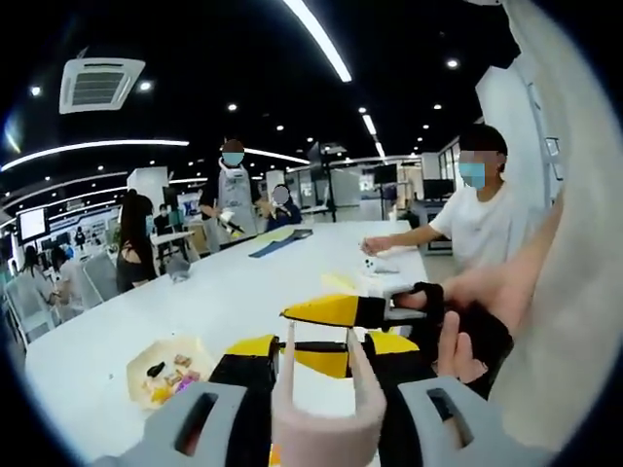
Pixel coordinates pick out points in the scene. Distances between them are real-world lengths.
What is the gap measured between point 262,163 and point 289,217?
390.9cm

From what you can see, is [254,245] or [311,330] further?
[254,245]

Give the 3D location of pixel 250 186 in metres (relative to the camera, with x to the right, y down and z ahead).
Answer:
(-0.550, -0.437, 1.599)

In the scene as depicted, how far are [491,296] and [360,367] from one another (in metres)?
0.149

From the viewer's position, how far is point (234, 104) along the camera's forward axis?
2.796 metres

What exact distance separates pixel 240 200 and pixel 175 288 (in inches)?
37.57

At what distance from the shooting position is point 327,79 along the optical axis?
2.455 meters

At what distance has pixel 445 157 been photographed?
17.287ft

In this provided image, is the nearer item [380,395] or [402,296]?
[380,395]

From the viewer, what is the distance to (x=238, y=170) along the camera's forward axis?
4.875 ft

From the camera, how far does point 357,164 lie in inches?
217.56

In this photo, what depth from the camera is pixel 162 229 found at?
120.52 inches

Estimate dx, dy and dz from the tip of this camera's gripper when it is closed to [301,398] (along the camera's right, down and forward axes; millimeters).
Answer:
(-22, 193, 122)

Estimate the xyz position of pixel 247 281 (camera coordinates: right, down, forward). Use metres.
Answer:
(-0.262, 0.158, 0.734)

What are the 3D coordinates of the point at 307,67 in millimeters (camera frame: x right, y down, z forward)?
(-143, -2378, 2121)

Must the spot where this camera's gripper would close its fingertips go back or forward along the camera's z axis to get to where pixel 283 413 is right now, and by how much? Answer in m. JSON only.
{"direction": "back", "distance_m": 0.077}

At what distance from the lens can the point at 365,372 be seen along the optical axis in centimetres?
6.3

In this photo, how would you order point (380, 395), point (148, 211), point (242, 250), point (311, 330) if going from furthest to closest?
point (242, 250) > point (148, 211) > point (311, 330) > point (380, 395)

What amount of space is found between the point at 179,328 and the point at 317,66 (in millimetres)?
3152

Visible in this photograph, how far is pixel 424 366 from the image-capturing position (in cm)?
6.0

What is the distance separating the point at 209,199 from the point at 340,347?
1490mm

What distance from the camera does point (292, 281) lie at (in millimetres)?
704

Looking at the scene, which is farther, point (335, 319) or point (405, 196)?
point (405, 196)

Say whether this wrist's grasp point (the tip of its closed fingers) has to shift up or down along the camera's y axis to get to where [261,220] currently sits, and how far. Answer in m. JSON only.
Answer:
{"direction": "up", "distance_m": 0.212}

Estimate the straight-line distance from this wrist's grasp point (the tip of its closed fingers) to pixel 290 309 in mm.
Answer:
16

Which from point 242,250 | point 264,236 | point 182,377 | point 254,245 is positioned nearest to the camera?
point 182,377

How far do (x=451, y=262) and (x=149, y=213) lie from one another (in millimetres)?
3249
